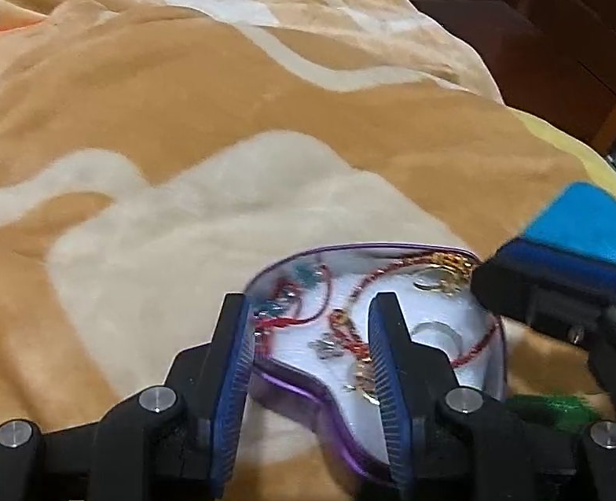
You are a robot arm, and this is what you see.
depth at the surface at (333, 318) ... 18.1 cm
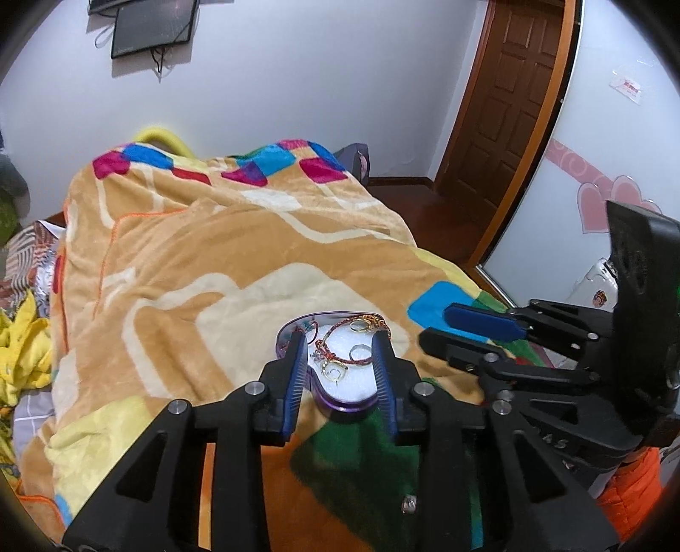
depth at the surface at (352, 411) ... 17.1 cm
